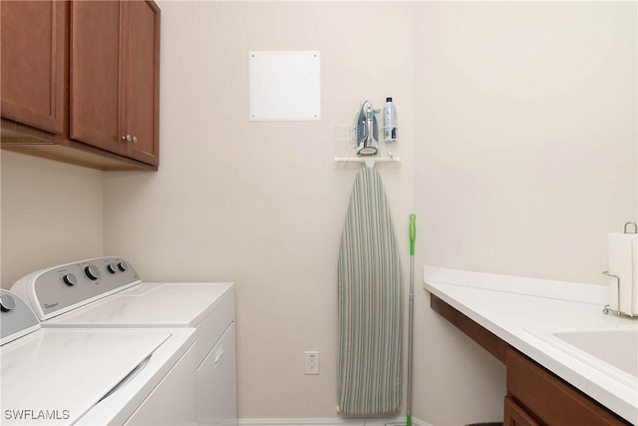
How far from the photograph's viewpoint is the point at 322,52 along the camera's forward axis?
5.65ft

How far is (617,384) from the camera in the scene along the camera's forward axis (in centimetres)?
64

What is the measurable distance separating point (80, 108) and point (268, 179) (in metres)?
0.90

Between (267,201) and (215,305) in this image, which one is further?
(267,201)

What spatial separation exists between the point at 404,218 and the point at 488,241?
45cm

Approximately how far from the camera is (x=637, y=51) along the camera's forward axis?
1.12 meters

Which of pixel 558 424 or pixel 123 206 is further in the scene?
pixel 123 206

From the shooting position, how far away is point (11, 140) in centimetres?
101

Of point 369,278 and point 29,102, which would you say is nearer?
point 29,102

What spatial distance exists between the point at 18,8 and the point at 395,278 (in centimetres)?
180

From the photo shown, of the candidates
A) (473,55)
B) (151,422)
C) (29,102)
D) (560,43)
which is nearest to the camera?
(151,422)

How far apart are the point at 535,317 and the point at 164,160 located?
1940 mm

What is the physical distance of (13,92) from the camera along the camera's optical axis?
83 cm

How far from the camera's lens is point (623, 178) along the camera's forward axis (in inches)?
45.5

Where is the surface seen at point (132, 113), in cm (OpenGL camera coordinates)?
(-91, 49, -143)

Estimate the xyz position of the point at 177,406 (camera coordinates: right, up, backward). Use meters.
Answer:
(-0.41, -0.57, -0.86)

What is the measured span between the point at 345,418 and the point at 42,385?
1.56 meters

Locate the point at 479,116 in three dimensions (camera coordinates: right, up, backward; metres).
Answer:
(0.81, 0.49, -1.49)

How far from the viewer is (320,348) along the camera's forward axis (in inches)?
68.5

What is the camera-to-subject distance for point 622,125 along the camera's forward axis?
45.4 inches

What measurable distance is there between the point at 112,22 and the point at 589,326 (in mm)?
2169

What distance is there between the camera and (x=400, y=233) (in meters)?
1.74

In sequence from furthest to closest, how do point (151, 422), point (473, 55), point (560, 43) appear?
point (473, 55), point (560, 43), point (151, 422)
